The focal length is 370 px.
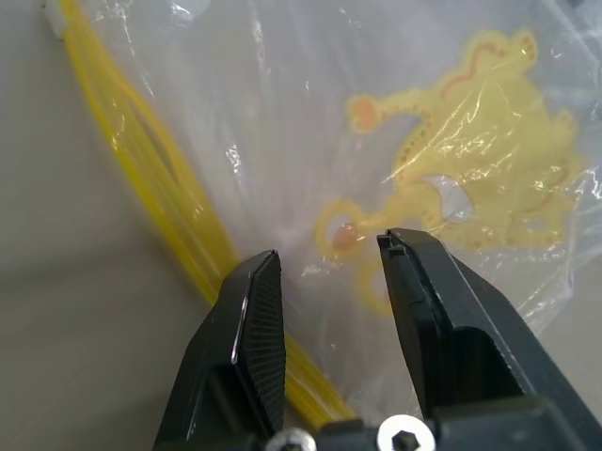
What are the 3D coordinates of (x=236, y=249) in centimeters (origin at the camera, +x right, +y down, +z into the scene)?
(-1.6, 0.6, 9.8)

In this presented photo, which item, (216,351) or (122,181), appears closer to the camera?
(216,351)

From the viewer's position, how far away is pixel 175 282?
104 mm

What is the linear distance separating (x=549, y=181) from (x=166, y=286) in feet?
0.42

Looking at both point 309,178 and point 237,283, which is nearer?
point 237,283

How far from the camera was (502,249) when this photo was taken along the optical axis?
12.1cm

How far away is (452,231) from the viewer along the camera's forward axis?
117 millimetres

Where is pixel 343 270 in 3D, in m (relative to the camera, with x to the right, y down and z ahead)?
(0.013, 0.013, 0.106)

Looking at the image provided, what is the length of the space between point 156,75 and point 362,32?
0.225 feet

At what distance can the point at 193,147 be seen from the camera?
9.5 centimetres

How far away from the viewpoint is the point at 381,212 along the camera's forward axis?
110 mm

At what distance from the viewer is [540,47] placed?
12.7 cm

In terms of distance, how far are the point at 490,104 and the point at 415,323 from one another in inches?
3.68

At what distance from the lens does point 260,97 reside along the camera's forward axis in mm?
104

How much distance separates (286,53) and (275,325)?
0.257 feet

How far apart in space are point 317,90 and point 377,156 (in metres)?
0.03

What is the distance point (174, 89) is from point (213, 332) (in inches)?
2.51

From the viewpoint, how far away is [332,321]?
0.10 m

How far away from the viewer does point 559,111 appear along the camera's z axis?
0.13 m

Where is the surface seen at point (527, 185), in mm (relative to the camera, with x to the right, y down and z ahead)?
(76, -14, 123)
